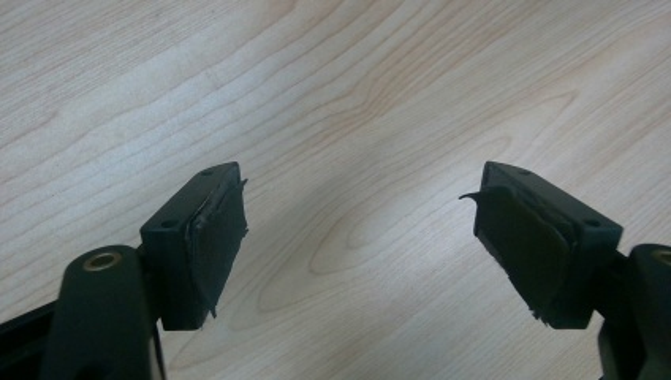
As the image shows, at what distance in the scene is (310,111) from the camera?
0.173 metres

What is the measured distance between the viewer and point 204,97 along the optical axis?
16.8cm

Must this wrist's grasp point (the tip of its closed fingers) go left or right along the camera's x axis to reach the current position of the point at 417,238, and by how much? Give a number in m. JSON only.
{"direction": "right", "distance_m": 0.031}

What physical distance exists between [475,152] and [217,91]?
0.446 feet

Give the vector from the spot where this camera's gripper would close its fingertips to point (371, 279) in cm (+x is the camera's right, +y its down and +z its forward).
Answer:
(0.8, 3.6, 5.4)

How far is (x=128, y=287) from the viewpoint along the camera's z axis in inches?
2.44

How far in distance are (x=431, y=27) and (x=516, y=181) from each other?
13.1 centimetres

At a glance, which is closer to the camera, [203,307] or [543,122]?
[203,307]

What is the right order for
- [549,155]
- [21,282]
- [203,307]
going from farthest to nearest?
[549,155]
[21,282]
[203,307]

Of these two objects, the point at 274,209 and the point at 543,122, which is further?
the point at 543,122

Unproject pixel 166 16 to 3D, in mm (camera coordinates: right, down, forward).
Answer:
(-84, -87, 170)

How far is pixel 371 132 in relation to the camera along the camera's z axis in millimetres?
176

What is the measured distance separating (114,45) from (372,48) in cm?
12.8

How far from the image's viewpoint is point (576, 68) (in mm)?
193

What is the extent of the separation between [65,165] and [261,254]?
0.099 meters

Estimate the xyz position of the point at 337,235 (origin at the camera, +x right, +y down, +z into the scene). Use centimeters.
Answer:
(0.1, 2.2, 16.8)

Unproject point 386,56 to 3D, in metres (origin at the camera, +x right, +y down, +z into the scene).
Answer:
(0.027, -0.071, 0.181)

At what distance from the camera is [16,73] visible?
6.27 inches

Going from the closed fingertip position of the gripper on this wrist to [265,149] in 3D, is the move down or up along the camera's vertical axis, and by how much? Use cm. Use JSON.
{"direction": "up", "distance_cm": 2.7}

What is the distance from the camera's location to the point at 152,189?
16.1cm

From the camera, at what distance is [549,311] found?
75mm

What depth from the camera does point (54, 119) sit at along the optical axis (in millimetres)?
159

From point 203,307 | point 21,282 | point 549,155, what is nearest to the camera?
point 203,307

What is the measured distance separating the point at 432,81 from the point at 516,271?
4.91 inches

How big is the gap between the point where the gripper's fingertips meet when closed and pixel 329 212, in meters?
0.057

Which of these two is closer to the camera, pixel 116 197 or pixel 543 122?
pixel 116 197

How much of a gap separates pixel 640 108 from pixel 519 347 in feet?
0.497
